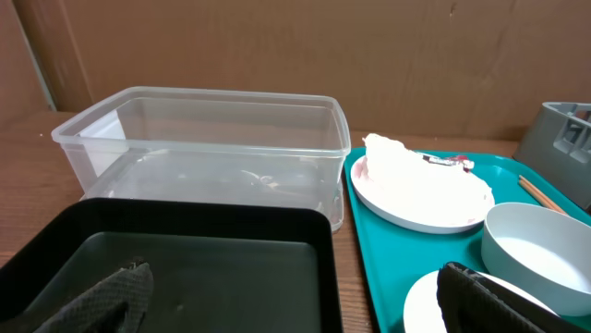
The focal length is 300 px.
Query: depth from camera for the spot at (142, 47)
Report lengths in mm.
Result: About 567 mm
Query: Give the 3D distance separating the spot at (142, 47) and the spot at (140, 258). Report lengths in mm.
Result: About 438 mm
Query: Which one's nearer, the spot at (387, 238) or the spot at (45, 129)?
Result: The spot at (387, 238)
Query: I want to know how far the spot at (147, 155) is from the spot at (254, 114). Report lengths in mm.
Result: About 190 mm
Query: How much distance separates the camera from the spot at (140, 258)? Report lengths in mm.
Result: About 301 mm
